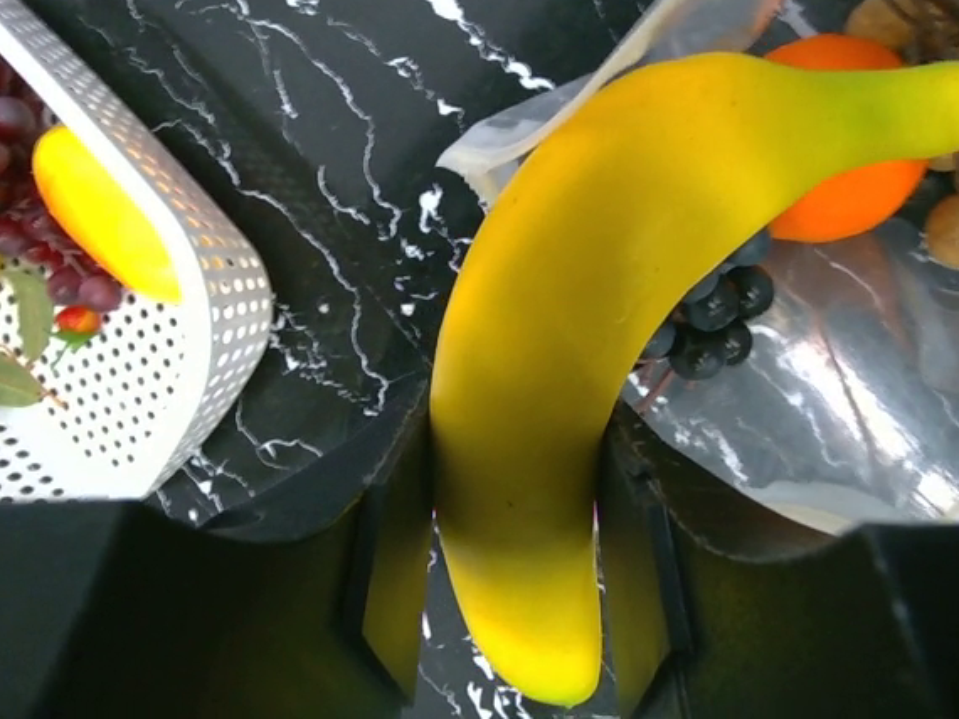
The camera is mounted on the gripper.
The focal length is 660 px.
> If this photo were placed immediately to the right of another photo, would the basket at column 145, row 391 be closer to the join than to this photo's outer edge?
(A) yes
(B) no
A
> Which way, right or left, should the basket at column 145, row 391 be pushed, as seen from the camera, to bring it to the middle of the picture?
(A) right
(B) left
A
